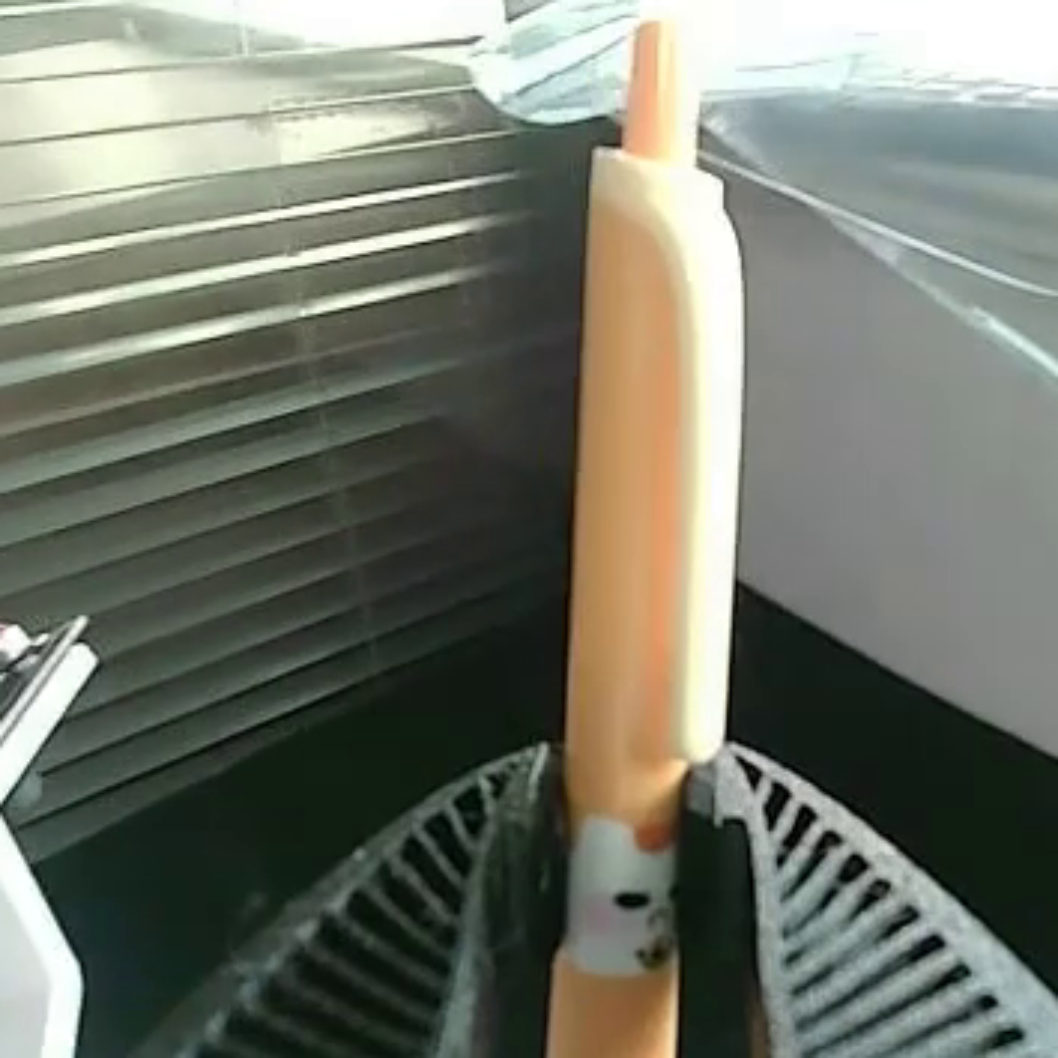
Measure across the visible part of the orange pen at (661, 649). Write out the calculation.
True size ≈ 1.6 cm
Edge pixels: (568, 645), (726, 653)
Apparent size = √((726 - 568)² + (653 - 645)²) = 158 px
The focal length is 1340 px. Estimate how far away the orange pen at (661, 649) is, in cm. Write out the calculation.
Depth = focal length × true size / apparent size = 1340 × 1.6 / 158 = 13.6 cm
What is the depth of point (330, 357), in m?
0.76
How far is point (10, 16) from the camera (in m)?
0.60
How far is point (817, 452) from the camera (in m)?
0.74
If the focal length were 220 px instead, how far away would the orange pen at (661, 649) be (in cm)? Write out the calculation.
Depth = focal length × true size / apparent size = 220 × 1.6 / 158 = 2.2 cm
